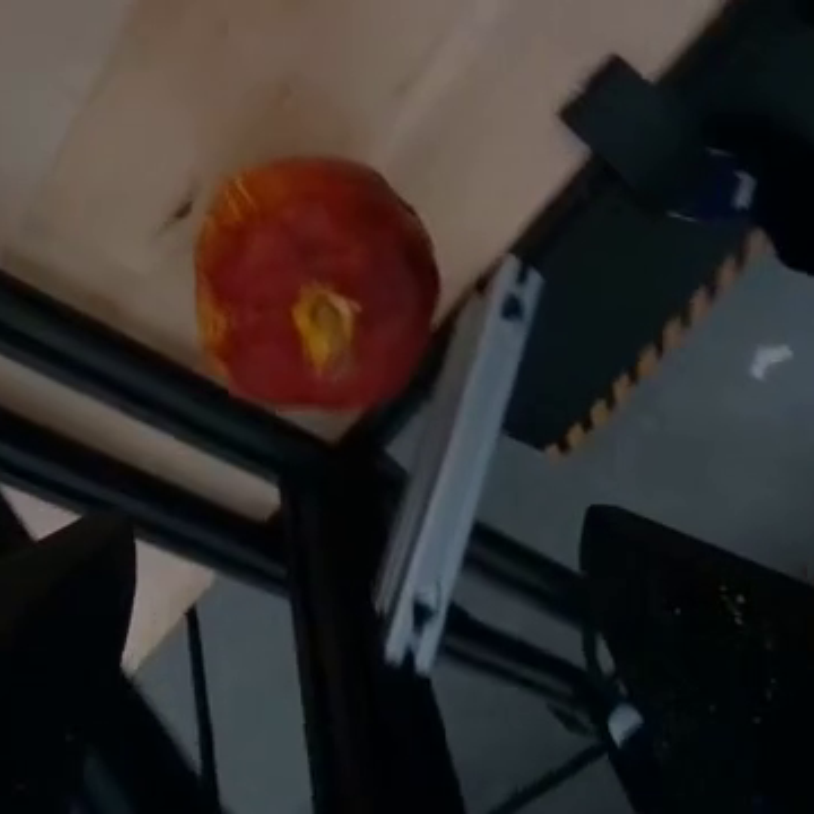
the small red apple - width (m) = 0.070
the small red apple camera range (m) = 0.195
